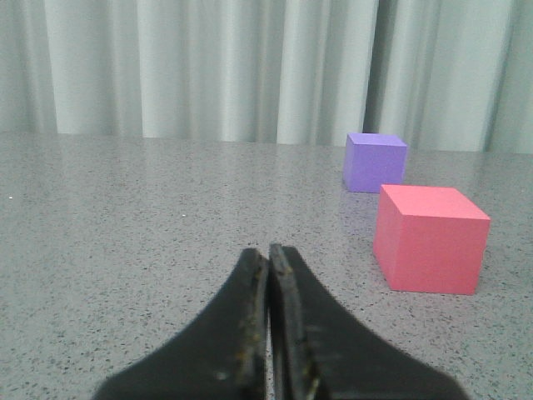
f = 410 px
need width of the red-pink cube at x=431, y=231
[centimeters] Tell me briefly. Best guess: 8.2 centimetres.
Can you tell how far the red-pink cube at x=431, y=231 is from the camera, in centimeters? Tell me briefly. Looks like 28.1 centimetres.
